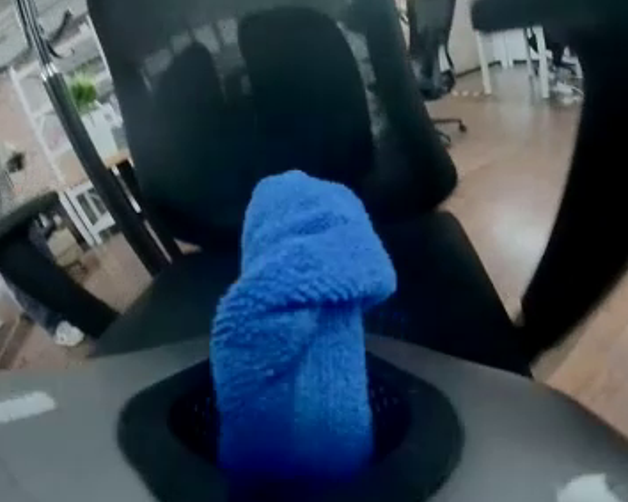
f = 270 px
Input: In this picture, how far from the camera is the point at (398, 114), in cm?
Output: Around 28.9 cm
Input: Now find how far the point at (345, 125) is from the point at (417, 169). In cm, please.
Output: Around 11.3 cm
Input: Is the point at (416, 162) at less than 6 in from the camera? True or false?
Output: False
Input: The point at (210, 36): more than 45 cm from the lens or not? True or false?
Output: False
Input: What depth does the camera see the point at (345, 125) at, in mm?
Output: Around 298 mm
